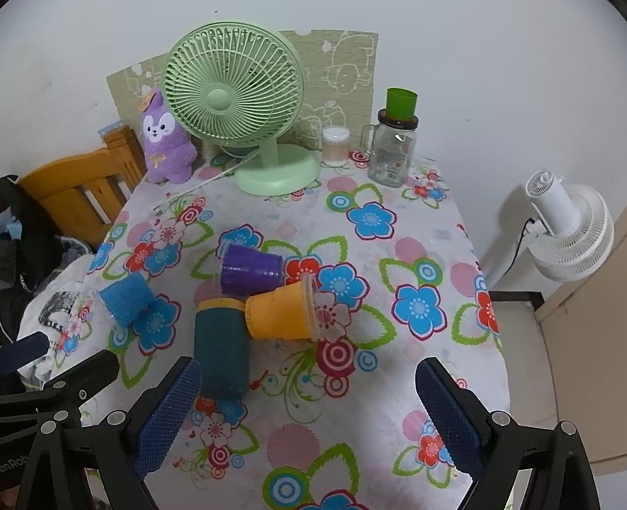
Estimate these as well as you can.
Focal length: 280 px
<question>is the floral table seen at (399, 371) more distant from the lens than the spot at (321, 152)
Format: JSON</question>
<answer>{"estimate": false}</answer>
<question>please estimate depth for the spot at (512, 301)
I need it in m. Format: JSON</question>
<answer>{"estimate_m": 1.156}</answer>
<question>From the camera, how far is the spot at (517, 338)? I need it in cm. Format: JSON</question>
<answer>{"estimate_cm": 103.5}</answer>
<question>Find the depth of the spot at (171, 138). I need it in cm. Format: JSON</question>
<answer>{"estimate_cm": 48.3}</answer>
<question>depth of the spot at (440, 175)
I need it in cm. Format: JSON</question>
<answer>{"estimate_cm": 55.0}</answer>
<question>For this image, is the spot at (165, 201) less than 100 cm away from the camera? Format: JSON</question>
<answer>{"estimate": true}</answer>
